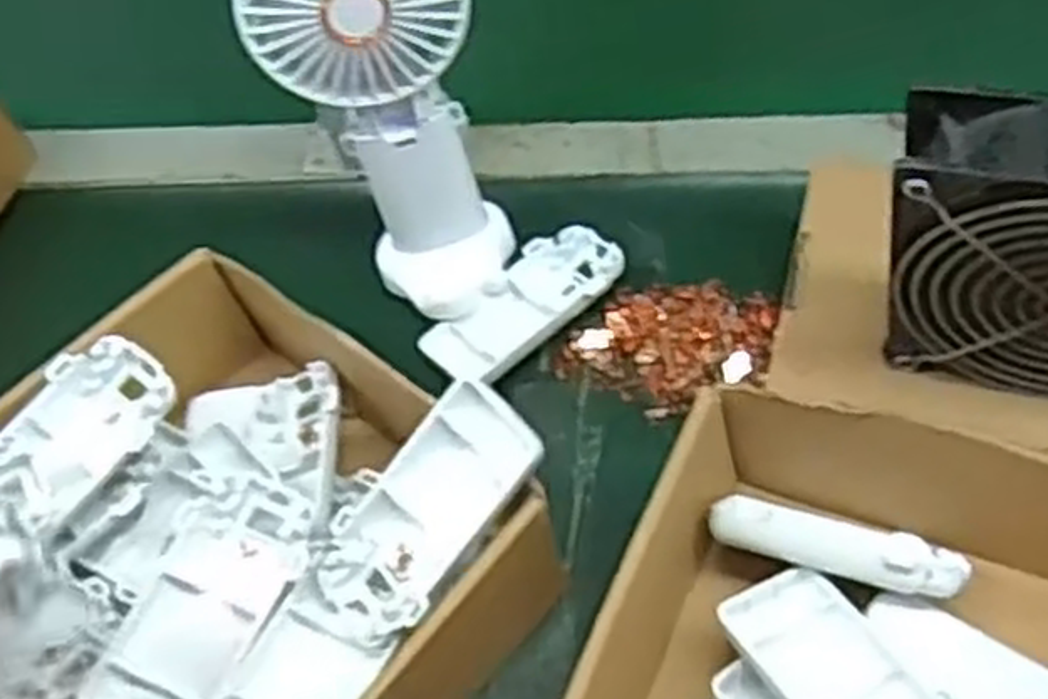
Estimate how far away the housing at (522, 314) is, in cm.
56.1
